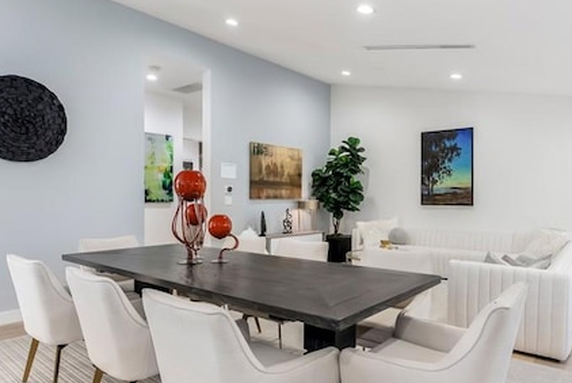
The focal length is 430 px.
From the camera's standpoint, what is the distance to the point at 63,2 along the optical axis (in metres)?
4.29

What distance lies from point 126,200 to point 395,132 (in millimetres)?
4374

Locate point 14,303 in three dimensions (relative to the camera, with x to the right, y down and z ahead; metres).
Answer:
(-2.48, 1.02, 4.00)

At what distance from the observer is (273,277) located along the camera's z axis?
7.71 ft

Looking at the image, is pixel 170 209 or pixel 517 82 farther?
pixel 170 209

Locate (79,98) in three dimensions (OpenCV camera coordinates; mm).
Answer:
(-2053, -920, 4408)

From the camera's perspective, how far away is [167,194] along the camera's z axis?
6970 mm

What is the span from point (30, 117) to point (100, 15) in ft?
4.41

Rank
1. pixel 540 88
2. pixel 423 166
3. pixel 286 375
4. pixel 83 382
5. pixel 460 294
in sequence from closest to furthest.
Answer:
pixel 286 375 < pixel 83 382 < pixel 460 294 < pixel 540 88 < pixel 423 166

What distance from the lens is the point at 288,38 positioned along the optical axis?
5131mm

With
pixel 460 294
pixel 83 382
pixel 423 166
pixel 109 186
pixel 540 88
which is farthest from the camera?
pixel 423 166

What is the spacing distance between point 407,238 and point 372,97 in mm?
2455

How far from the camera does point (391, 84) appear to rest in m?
6.88

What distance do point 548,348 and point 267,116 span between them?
4646 mm

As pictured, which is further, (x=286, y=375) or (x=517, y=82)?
(x=517, y=82)

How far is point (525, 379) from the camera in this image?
2.74m

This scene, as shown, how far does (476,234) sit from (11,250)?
5688 millimetres

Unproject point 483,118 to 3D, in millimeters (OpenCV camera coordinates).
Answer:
(2912, -1065, 6369)

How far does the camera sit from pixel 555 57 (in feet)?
13.6

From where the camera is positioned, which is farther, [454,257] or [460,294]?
[454,257]

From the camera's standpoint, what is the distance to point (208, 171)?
5.64 m

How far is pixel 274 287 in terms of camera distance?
210 cm

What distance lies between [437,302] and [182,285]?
2.90 m
